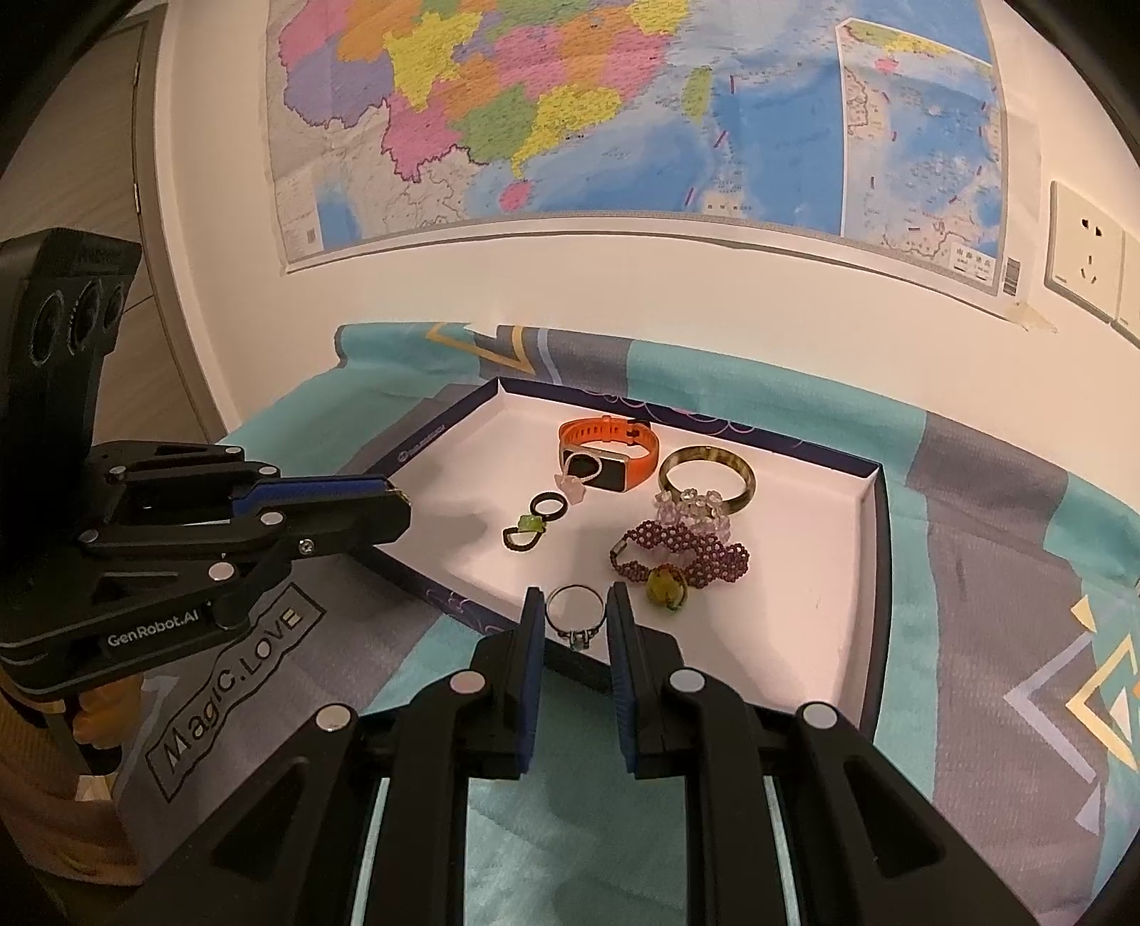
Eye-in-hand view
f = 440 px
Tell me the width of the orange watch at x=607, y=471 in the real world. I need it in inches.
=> 2.4 in, roughly.
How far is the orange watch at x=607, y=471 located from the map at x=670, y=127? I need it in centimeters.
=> I'd say 27.0 cm.
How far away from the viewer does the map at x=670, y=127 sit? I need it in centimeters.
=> The depth is 23.7 cm.
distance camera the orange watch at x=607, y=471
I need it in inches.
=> That's 10.4 in.
